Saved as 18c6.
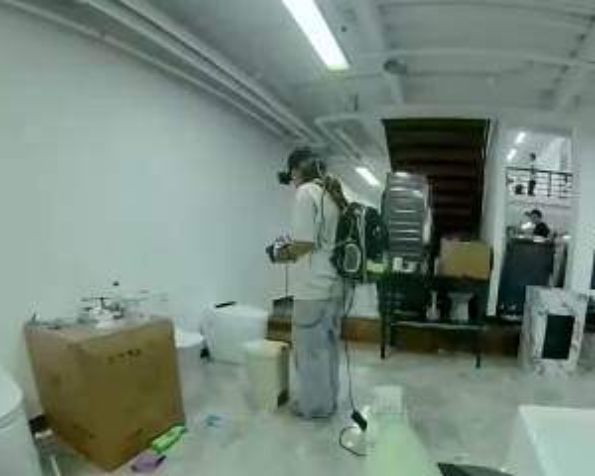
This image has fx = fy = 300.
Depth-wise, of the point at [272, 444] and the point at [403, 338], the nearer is the point at [272, 444].
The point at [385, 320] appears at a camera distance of 2.66 m.
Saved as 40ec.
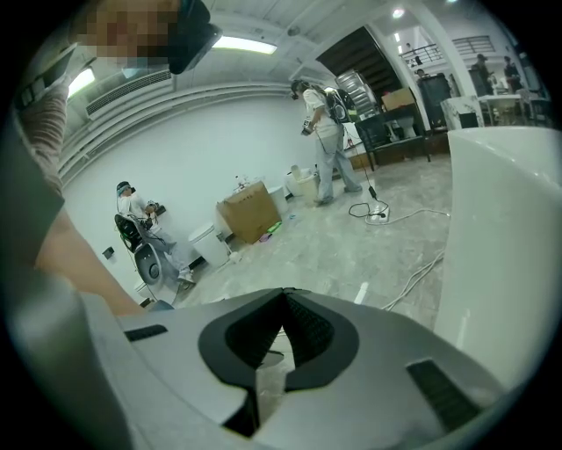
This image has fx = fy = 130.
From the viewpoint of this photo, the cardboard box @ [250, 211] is 1.60 m away.
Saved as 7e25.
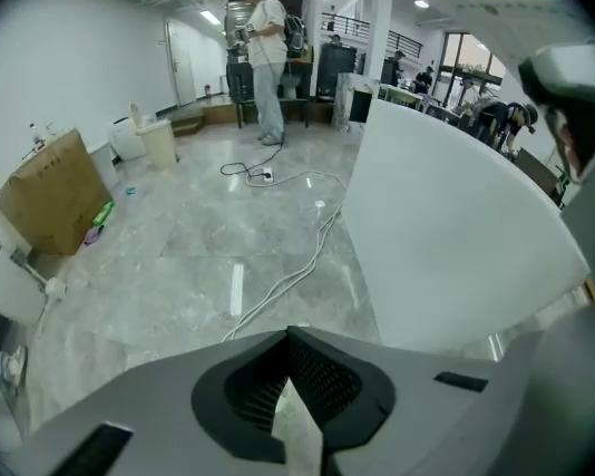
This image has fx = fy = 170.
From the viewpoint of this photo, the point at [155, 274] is 0.58 m away.
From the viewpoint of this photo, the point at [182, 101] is 2.63 m away.
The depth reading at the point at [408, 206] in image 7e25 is 0.40 m.
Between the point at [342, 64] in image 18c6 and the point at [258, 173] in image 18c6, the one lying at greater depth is the point at [258, 173] in image 18c6.
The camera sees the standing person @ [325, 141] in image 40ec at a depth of 1.28 m.
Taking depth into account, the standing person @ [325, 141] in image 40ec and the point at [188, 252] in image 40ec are 2.48 m apart.
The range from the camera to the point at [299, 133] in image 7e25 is 1.90 m.
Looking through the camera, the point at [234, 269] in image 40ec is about 1.30 m away.
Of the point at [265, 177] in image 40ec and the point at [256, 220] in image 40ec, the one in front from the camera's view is the point at [256, 220] in image 40ec.
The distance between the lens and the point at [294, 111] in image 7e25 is 2.27 m.
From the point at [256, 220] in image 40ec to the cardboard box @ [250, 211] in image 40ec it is 0.14 m.
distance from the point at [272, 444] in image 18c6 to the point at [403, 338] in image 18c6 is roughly 1.96 m
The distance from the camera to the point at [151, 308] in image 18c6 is 2.19 m.
